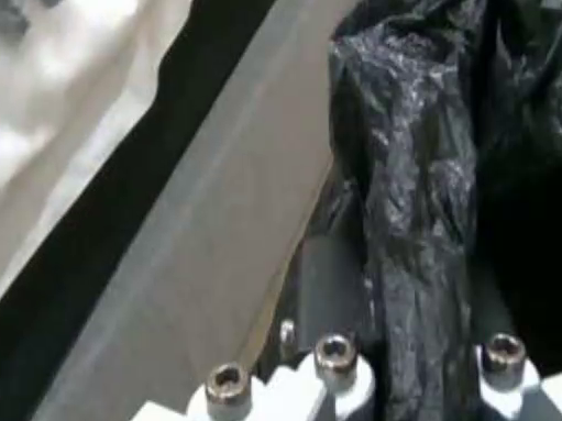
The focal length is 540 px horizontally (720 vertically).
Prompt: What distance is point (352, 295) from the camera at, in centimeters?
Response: 10.8 cm

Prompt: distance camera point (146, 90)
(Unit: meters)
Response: 0.385 m

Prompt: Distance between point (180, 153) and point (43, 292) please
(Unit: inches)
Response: 6.7 in

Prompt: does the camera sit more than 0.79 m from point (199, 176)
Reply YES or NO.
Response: NO

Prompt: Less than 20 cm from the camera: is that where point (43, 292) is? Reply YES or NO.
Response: NO

